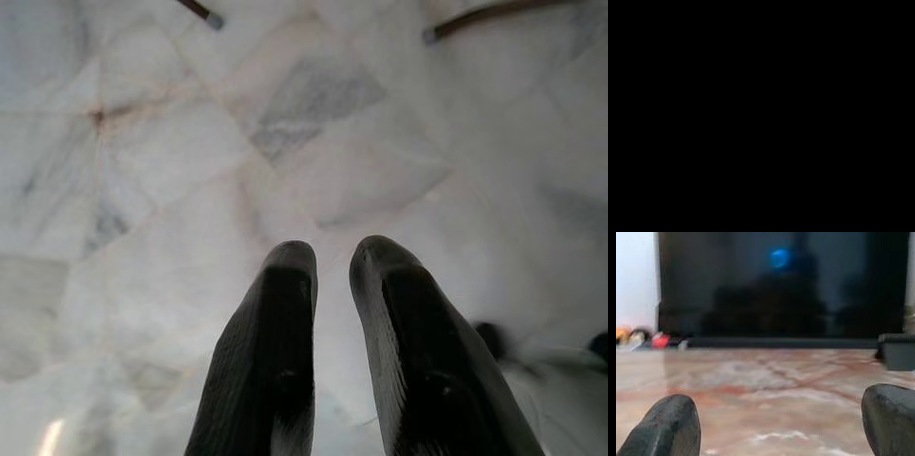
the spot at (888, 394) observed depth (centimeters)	9
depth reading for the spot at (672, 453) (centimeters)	7
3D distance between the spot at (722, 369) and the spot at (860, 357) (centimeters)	30
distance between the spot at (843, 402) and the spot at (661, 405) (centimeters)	45
